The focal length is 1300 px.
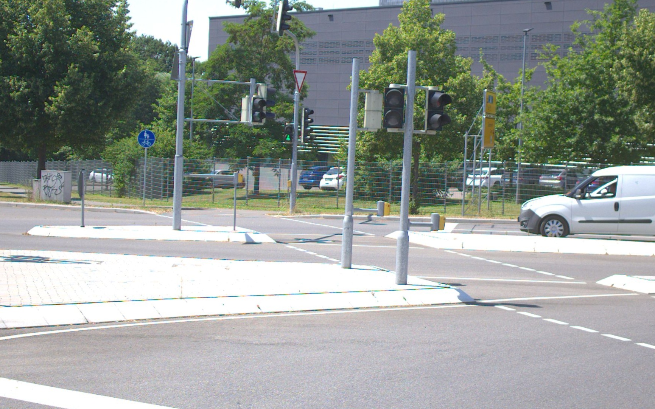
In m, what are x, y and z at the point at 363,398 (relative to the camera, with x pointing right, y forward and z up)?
(0.25, 9.10, -1.36)

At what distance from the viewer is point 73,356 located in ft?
35.1

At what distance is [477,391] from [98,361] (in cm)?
301

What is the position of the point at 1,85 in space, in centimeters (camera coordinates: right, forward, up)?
(-1255, 4980, 457)

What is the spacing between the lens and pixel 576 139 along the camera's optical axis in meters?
49.7

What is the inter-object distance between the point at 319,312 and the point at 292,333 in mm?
2239

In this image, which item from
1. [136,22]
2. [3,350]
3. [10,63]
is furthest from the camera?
[136,22]

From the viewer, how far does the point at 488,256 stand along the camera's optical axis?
25280 mm

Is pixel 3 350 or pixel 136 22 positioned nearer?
pixel 3 350

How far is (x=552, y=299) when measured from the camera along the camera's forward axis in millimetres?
18053

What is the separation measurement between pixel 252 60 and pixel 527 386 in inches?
2091

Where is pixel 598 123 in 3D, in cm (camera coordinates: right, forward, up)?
(1029, 4927, 307)

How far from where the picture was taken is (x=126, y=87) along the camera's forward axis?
168 ft

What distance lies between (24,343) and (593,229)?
2113 cm

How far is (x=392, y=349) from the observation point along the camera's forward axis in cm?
1205

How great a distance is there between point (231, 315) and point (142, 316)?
1.24 meters

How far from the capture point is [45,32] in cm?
5232

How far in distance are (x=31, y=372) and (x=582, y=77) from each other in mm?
43035

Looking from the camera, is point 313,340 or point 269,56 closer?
point 313,340

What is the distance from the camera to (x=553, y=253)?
87.4 feet

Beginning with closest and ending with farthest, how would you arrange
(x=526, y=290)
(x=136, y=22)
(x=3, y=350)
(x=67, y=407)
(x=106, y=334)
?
(x=67, y=407) → (x=3, y=350) → (x=106, y=334) → (x=526, y=290) → (x=136, y=22)

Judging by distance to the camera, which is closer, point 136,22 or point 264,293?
point 264,293

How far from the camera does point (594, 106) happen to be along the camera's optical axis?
48.5 meters
